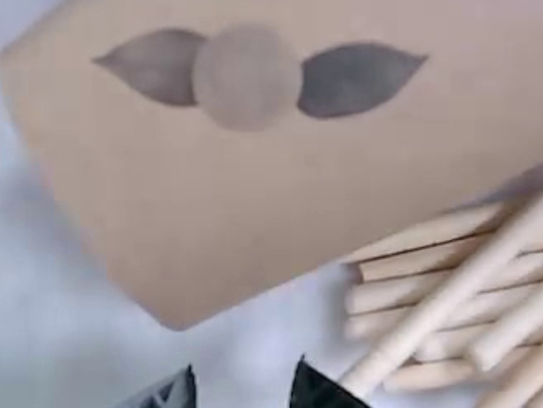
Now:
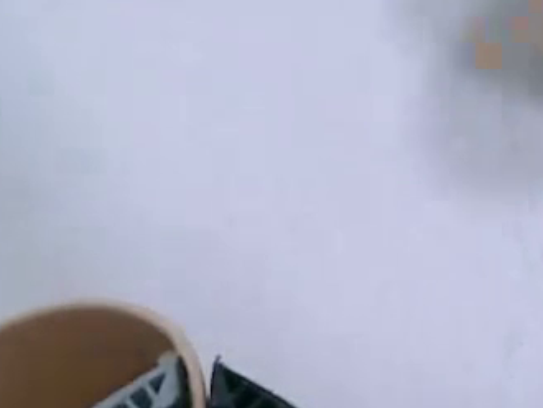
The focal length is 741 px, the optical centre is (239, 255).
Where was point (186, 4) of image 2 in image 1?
out of view
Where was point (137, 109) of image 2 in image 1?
out of view
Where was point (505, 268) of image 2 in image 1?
out of view
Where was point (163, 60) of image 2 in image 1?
out of view
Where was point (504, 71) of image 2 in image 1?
out of view
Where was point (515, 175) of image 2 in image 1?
out of view
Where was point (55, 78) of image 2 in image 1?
out of view
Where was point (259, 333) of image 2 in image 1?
out of view
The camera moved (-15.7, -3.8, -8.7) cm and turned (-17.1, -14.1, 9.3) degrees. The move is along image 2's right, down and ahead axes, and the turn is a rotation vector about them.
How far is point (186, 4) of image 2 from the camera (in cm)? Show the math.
In image 1: out of view, so can't triangulate
Depth by eye ≈ 27.2 cm
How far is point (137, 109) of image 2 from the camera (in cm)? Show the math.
In image 1: out of view, so can't triangulate
Depth by eye ≈ 28.6 cm
